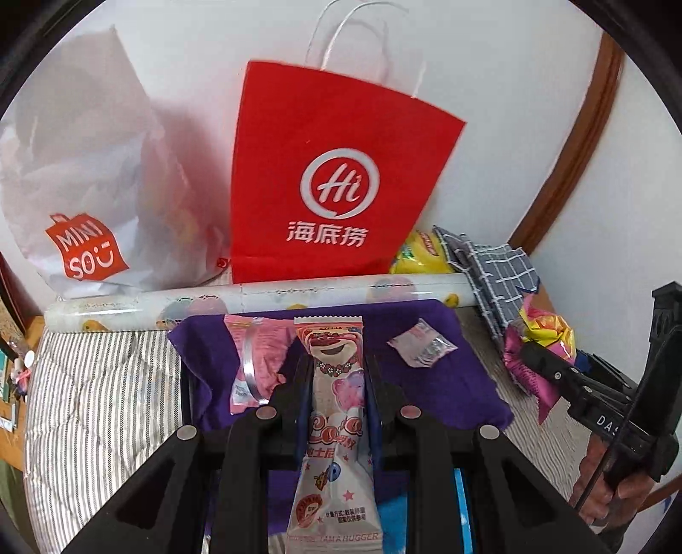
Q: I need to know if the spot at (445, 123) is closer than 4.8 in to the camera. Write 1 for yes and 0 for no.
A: 0
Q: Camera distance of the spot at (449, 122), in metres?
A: approximately 0.213 m
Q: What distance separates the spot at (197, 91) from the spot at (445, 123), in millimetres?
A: approximately 285 mm
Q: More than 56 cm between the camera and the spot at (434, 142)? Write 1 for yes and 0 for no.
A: 0
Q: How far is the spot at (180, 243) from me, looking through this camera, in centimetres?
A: approximately 24.5 cm
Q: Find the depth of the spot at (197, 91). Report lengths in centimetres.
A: approximately 20.5 cm
